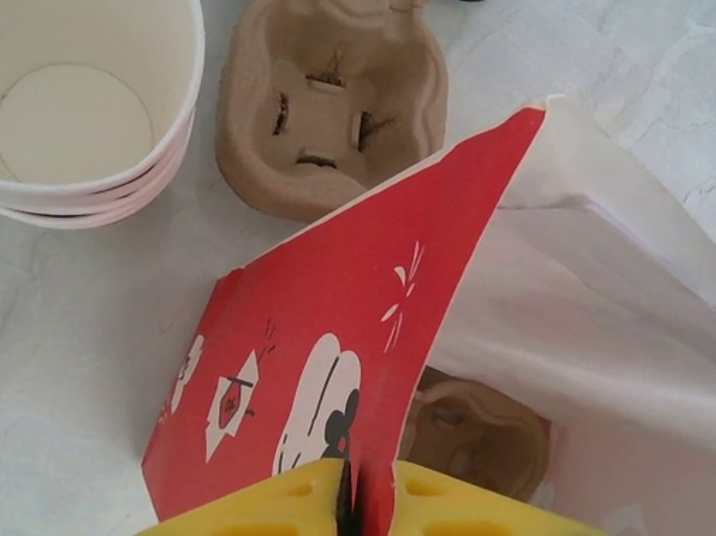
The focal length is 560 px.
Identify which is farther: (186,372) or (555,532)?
(186,372)

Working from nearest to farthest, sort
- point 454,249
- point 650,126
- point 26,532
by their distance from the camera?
point 454,249 < point 26,532 < point 650,126

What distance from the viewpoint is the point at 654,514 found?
0.238 m

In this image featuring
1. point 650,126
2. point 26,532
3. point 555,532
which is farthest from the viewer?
point 650,126

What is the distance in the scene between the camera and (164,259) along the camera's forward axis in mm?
307

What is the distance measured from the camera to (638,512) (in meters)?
0.245

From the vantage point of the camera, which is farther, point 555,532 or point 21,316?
point 21,316

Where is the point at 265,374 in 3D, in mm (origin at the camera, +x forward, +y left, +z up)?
(160, 27, -31)

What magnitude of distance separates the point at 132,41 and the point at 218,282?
0.134m

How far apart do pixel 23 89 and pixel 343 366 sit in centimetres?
19.9

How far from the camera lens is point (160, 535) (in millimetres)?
64

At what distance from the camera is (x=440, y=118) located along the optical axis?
27.2 cm

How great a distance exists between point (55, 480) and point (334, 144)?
22.7cm

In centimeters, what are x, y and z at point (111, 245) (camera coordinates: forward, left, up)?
(29.8, 13.3, 1.2)

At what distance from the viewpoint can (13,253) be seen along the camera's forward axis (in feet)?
0.923

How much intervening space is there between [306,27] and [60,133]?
120mm

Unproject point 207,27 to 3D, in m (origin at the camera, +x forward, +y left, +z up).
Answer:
(0.322, 0.087, 0.139)

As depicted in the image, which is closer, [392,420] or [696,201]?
[392,420]

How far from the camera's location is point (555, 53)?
1.347ft

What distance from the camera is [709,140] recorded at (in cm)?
46.4

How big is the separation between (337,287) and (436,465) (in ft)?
0.709

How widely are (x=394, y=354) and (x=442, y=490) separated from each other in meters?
0.022

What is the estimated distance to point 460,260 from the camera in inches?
3.21
